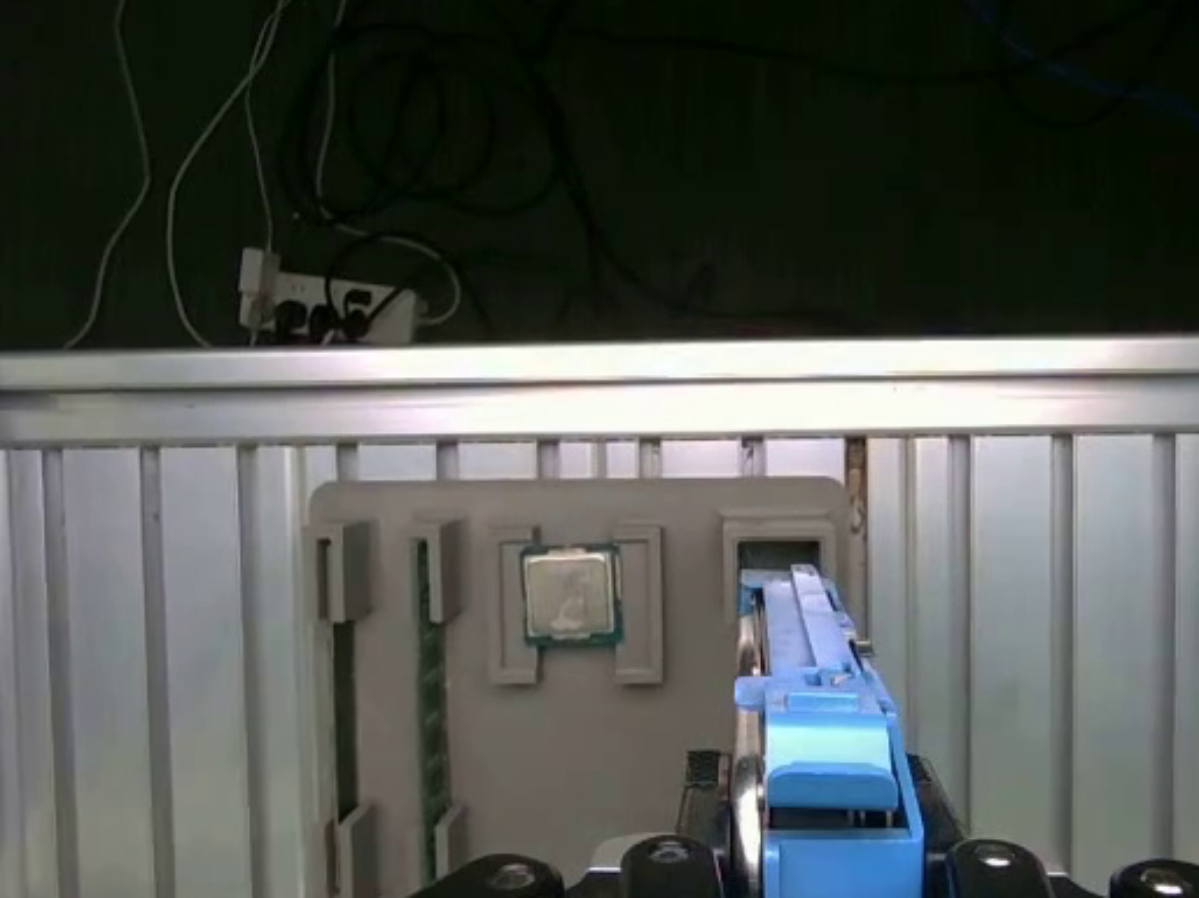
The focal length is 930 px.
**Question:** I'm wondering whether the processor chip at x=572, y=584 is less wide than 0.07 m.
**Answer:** yes

